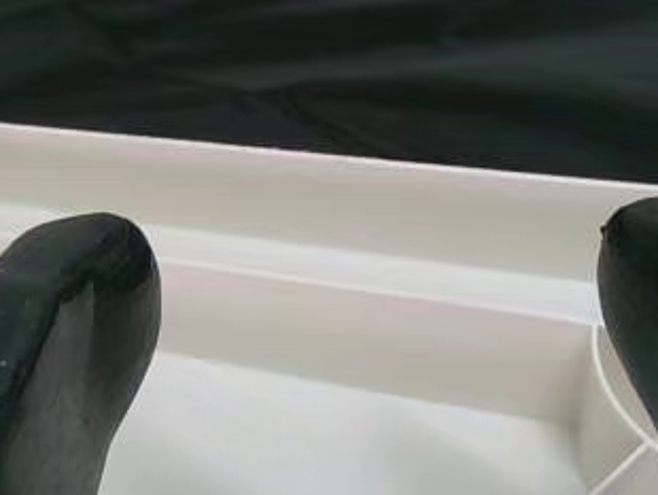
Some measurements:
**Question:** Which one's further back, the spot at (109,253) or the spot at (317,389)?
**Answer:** the spot at (317,389)

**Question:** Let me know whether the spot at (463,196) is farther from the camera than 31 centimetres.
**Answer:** no

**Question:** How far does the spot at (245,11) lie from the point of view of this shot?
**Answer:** 40.3 centimetres

